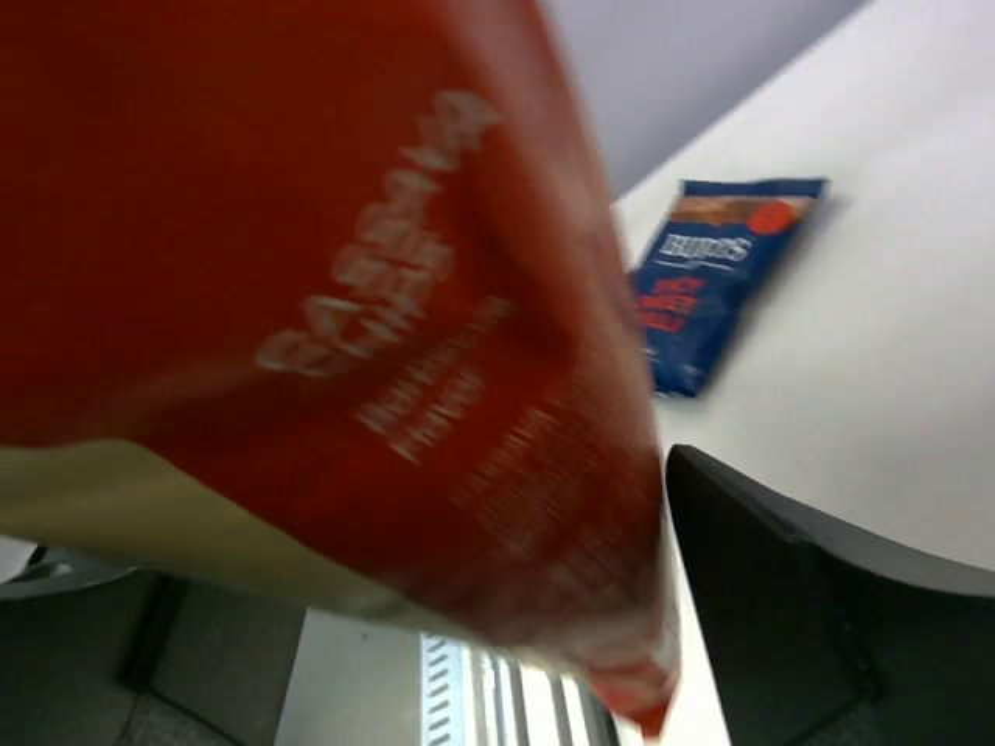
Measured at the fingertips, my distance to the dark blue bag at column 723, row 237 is 373 millimeters.
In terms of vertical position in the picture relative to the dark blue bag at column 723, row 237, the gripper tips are further down.
